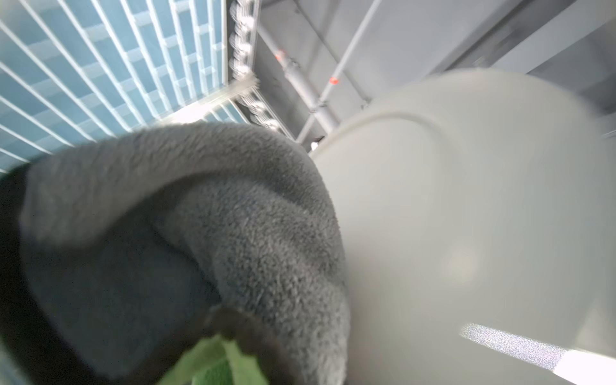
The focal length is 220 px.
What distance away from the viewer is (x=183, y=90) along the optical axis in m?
0.638

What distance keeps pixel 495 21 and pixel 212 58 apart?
5.774 feet

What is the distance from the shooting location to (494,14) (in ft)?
4.360

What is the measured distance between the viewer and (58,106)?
1.408 ft

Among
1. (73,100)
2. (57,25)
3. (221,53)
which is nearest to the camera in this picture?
(57,25)

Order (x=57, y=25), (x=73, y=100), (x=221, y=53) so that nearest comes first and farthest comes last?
(x=57, y=25) < (x=73, y=100) < (x=221, y=53)

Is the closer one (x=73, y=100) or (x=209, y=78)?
(x=73, y=100)

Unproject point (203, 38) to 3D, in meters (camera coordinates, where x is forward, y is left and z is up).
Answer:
(0.546, 0.248, 0.392)

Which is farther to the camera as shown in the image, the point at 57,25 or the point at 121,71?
the point at 121,71

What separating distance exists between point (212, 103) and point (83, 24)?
37.8 cm

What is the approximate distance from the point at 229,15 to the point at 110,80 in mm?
314

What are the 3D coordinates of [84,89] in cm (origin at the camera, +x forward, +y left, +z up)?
(43.6, 44.0, 21.9)

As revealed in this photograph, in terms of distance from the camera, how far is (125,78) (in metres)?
0.475

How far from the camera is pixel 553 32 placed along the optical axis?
0.999 meters

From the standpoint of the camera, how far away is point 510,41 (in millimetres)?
1328

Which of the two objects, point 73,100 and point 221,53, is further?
point 221,53

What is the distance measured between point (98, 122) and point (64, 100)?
90mm

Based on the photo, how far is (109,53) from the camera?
1.362 feet

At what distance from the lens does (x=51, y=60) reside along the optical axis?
364 millimetres

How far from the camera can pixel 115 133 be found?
57.5cm

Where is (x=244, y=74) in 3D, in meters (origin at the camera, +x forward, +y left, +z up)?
(0.762, 0.202, 0.429)

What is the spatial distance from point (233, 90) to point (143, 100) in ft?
0.933

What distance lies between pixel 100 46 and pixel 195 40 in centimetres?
20.4
